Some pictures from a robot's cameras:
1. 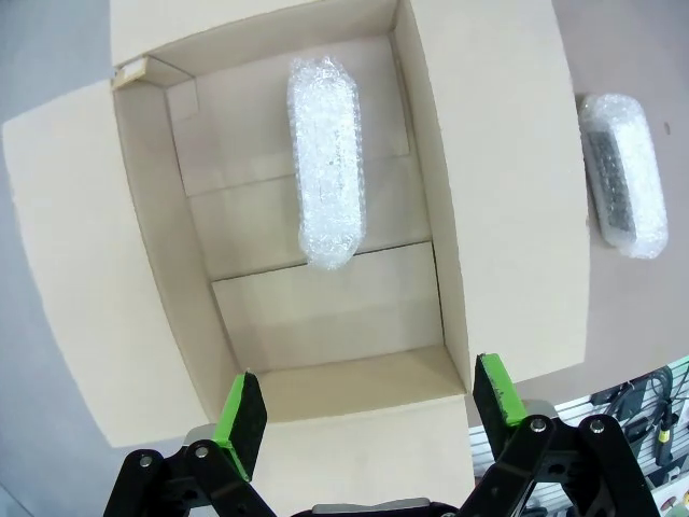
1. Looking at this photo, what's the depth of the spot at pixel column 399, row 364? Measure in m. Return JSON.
{"answer_m": 0.411}
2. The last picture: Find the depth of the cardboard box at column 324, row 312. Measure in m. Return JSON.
{"answer_m": 0.423}
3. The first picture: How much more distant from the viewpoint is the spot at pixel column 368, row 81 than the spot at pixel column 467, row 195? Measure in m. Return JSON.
{"answer_m": 0.073}
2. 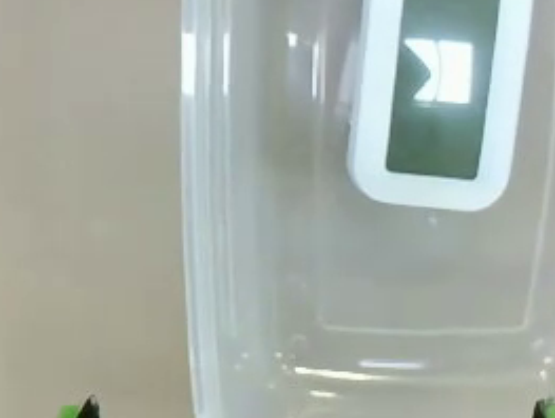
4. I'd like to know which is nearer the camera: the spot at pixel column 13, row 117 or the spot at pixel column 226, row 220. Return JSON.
{"answer": "spot at pixel column 226, row 220"}
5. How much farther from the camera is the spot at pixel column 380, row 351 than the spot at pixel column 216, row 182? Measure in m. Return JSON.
{"answer_m": 0.111}
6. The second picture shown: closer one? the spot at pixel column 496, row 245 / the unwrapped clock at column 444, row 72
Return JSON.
{"answer": "unwrapped clock at column 444, row 72"}
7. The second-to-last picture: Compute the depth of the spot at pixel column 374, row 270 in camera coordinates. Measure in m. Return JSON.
{"answer_m": 0.408}
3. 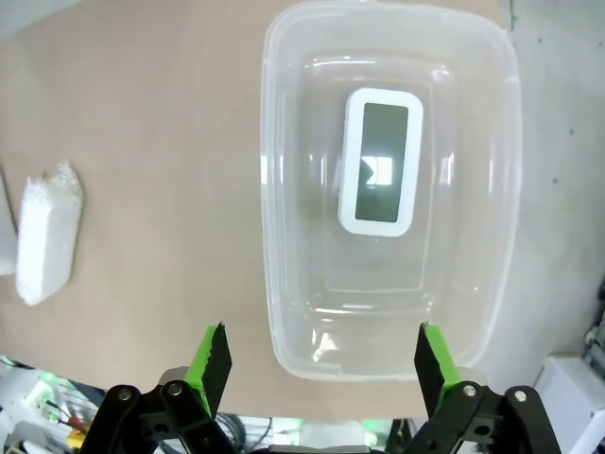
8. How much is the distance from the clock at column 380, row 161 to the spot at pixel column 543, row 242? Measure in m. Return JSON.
{"answer_m": 1.302}
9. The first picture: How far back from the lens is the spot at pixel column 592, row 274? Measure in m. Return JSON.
{"answer_m": 0.408}
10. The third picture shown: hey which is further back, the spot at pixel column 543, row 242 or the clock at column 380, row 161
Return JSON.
{"answer": "spot at pixel column 543, row 242"}
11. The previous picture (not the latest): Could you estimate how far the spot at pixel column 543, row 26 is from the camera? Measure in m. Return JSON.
{"answer_m": 0.350}
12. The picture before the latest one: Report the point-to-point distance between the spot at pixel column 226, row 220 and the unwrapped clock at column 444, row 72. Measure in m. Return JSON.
{"answer_m": 0.109}
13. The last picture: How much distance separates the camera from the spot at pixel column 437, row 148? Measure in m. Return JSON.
{"answer_m": 0.340}
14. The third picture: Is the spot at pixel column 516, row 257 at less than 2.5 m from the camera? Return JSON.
{"answer": true}
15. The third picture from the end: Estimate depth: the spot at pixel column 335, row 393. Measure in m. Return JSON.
{"answer_m": 0.388}
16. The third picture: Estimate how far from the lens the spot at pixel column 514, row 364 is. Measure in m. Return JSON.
{"answer_m": 1.367}
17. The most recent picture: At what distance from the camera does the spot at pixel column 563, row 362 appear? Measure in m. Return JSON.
{"answer_m": 1.307}
